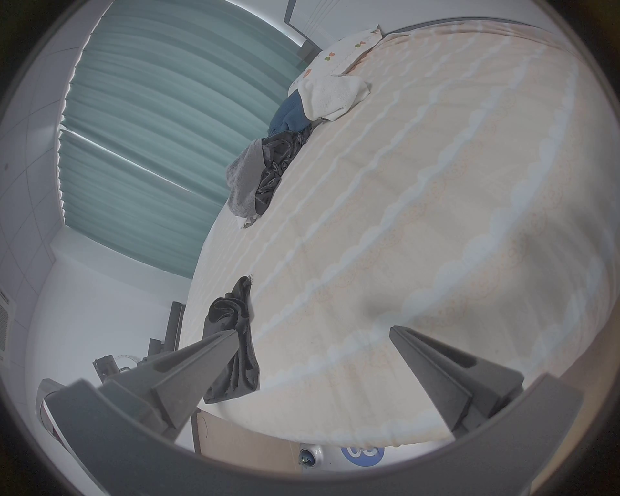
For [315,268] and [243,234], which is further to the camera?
[243,234]

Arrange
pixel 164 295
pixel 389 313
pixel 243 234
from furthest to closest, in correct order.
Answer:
1. pixel 164 295
2. pixel 243 234
3. pixel 389 313

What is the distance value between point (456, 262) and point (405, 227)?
5.2 cm

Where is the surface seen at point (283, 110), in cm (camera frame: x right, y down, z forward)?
(-6.9, -36.0, 36.0)

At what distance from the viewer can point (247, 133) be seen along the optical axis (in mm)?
1282

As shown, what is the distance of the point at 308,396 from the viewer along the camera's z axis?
0.136m

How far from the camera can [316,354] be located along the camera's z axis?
5.95 inches

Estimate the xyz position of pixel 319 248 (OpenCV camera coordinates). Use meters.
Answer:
(0.013, 0.000, 0.208)

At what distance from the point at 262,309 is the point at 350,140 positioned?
315 mm

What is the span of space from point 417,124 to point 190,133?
177.9 cm

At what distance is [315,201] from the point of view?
255mm

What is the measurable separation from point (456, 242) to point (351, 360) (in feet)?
0.407

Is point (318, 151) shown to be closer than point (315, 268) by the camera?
No

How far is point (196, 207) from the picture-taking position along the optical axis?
167.2 centimetres

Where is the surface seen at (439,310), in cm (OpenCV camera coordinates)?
(8.7, 4.2, 9.1)

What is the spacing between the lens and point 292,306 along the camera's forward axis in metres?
0.207

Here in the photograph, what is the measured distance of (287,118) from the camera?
1.192 feet

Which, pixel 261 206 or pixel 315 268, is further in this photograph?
pixel 261 206

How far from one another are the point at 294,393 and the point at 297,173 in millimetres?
384

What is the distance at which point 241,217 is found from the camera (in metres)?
0.447

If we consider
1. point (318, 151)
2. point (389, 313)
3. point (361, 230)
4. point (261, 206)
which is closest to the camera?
point (389, 313)

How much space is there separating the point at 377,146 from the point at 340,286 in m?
0.186

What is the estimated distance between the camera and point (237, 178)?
38.6cm
